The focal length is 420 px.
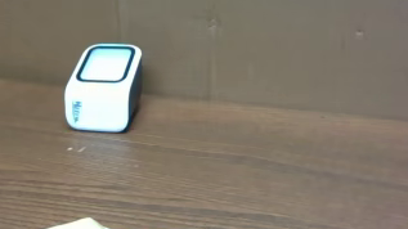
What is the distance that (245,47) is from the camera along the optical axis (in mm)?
612

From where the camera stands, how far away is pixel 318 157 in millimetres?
505

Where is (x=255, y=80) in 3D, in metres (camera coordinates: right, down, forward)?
(0.072, -0.050, 0.628)

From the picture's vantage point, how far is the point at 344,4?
1.829 feet

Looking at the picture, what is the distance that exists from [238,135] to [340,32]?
18.8 cm

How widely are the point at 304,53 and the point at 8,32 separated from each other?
506 millimetres

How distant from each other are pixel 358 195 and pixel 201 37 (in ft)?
1.011

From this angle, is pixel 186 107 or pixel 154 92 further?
pixel 154 92

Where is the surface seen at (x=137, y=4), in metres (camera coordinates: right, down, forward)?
(-0.103, -0.167, 0.627)

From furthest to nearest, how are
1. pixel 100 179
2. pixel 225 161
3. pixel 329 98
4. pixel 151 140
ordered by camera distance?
pixel 329 98 → pixel 151 140 → pixel 225 161 → pixel 100 179

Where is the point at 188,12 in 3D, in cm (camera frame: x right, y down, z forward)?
(-2.4, -14.9, 61.1)

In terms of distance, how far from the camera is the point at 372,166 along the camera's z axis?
1.608ft

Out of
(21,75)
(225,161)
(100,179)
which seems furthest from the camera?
(21,75)

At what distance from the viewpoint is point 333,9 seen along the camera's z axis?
0.563 meters

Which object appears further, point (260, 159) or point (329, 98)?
point (329, 98)

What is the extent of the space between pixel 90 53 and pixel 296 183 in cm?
33.4

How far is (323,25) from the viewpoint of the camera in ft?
1.882

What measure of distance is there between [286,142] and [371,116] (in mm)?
147

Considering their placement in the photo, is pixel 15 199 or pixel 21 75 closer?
pixel 15 199

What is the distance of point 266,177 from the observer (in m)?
0.465

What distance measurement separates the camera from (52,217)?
1.271 ft

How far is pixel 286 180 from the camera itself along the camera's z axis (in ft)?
1.511

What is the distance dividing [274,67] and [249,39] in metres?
0.054
